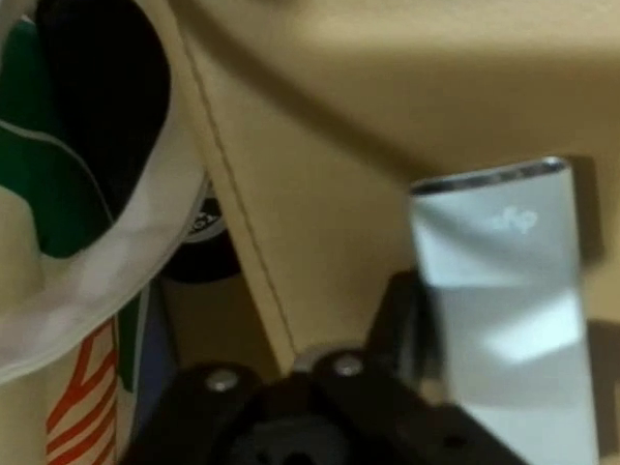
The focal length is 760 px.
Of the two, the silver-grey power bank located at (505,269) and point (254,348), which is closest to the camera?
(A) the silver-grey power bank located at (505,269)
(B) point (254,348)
A
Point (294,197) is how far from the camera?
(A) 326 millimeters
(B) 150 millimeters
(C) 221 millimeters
B
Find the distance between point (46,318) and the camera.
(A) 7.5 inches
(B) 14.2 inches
A
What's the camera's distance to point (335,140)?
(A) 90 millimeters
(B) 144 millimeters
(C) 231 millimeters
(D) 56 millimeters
B
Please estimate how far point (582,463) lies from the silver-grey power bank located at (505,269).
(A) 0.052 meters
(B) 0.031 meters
A
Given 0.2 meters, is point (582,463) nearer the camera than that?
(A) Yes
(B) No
A
